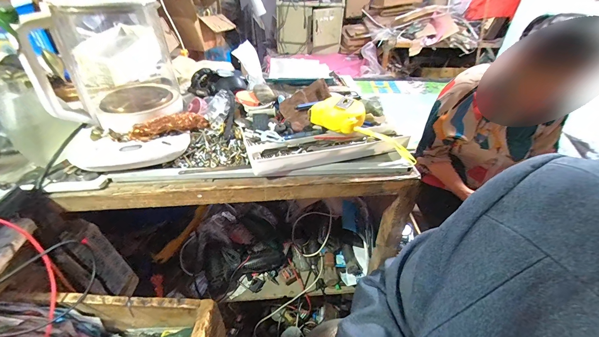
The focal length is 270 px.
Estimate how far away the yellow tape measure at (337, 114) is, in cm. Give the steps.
Endpoints: (309, 114), (366, 114)
Physical span: about 9.6 cm
Span in pixels = 366 - 309 = 57 px
Distance = focal length * physical span / span in pixels = 270 * 9.6 / 57 = 45.5 cm
